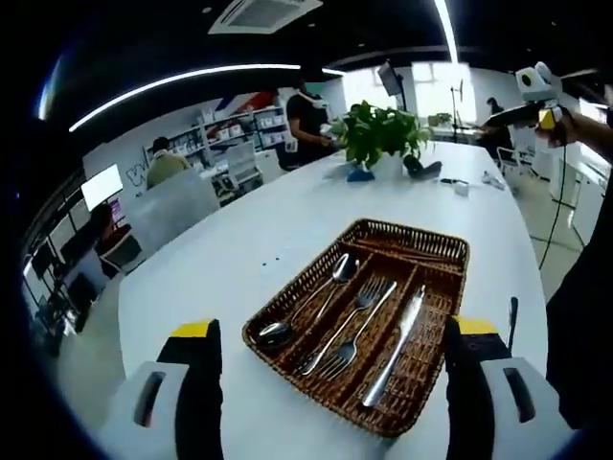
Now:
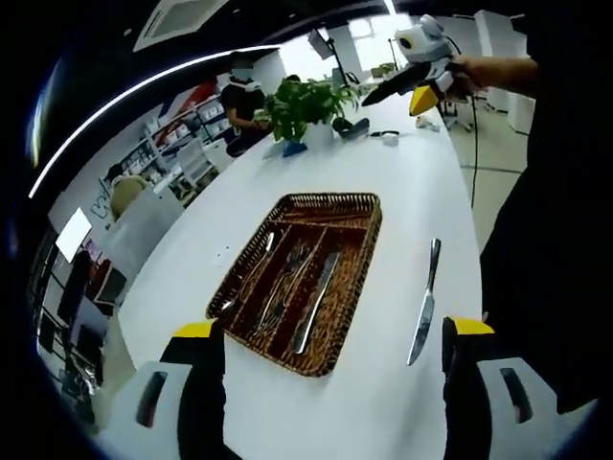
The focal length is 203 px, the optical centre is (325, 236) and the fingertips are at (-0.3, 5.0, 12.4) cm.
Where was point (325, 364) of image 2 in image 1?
[398, 424]
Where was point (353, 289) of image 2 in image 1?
[439, 341]
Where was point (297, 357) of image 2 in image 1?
[363, 410]
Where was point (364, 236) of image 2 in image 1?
[460, 283]
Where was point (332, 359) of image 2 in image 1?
[408, 420]
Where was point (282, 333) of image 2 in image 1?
[348, 379]
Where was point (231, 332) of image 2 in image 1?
[277, 364]
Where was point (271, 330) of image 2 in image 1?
[331, 372]
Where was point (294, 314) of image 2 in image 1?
[365, 359]
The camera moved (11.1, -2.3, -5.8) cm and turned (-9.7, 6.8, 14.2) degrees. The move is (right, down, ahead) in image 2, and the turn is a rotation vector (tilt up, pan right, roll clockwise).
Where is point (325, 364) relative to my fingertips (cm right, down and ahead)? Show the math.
In image 1: (398, 424)
Lens distortion: too large to triangulate
Estimated depth ≈ 22.6 cm
Right of the camera ≈ 0.0 cm
Down from the camera ≈ 16.7 cm
From the fingertips = (right, down, depth) − fingertips = (0.0, 16.7, 22.6) − (-0.3, 5.0, 12.4) = (0.3, 11.7, 10.2) cm
Between the fingers? no
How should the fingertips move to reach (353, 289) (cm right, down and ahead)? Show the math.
In image 1: (439, 341)
Lens distortion: too large to triangulate
Estimated depth ≈ 29.0 cm
Right of the camera ≈ 4.2 cm
Down from the camera ≈ 7.9 cm
From the fingertips = (right, down, depth) − fingertips = (4.2, 7.9, 29.0) − (-0.3, 5.0, 12.4) = (4.5, 2.9, 16.6) cm
Between the fingers? no
